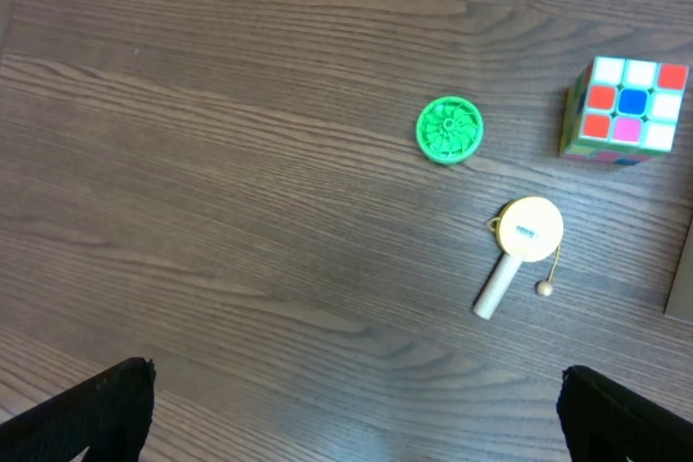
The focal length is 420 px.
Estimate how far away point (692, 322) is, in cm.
27.6
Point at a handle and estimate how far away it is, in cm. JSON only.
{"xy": [510, 262], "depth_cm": 31.9}
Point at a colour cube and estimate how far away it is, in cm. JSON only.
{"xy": [624, 96], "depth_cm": 26.8}
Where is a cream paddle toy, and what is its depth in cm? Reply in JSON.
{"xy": [528, 226], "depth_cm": 31.5}
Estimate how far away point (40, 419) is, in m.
0.07
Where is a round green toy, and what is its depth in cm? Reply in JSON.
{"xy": [451, 121], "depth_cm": 32.0}
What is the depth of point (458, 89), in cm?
34.5
